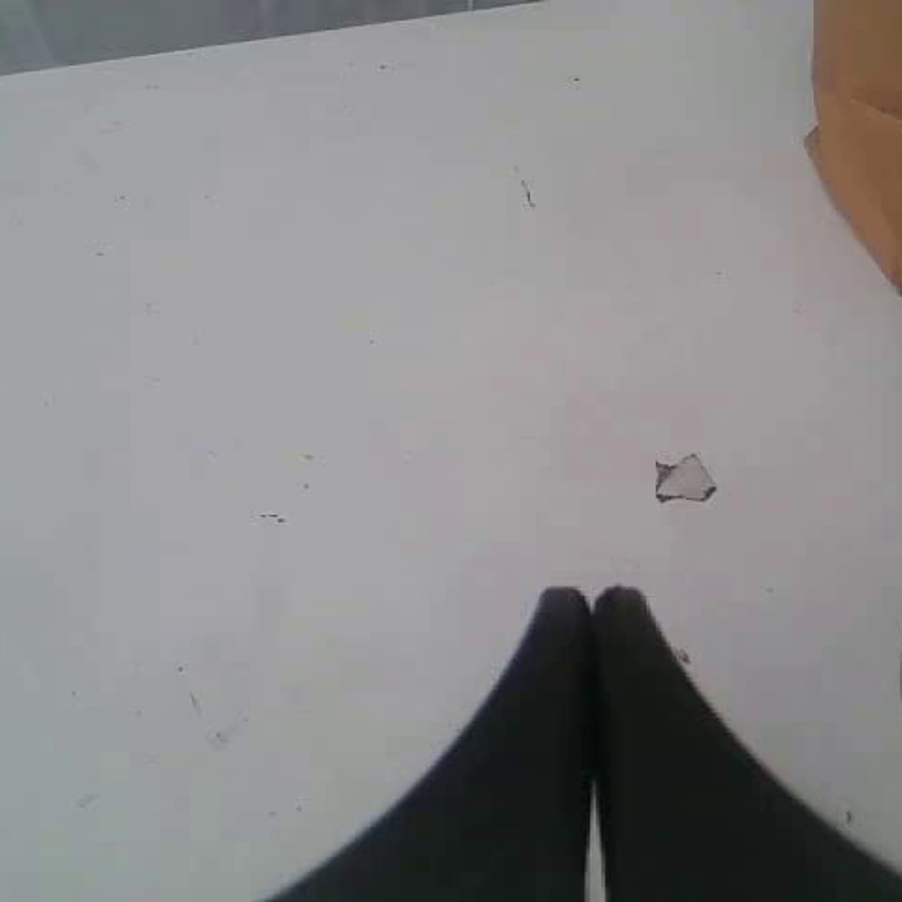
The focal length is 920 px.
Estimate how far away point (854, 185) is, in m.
0.397
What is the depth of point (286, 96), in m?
0.541
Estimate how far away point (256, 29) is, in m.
0.645
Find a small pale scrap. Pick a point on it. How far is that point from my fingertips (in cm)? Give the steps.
Where the fingertips would meet: at (590, 655), depth ≈ 12.0 cm
Small pale scrap: at (683, 480), depth ≈ 31.2 cm
Ahead = object depth - fingertip depth = 31.2 - 12.0 = 19.2 cm
Right of the fingertips ≈ 3.4 cm
Down from the fingertips ≈ -0.8 cm
Distance = sqrt(ahead^2 + right^2 + down^2) = sqrt(19.2^2 + 3.4^2 + (-0.8)^2) = 19.5 cm
